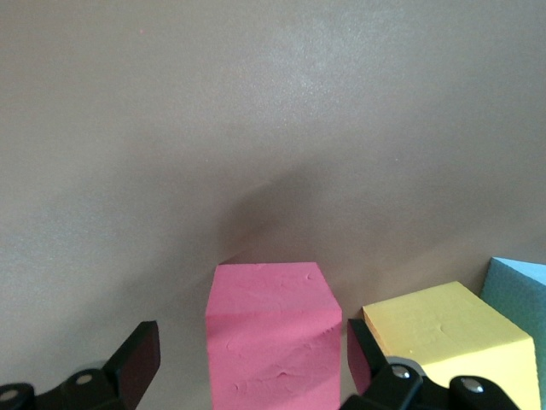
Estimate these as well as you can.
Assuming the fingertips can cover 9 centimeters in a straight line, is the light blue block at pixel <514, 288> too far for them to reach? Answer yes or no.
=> Yes
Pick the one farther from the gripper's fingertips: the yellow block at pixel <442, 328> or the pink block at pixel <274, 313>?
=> The yellow block
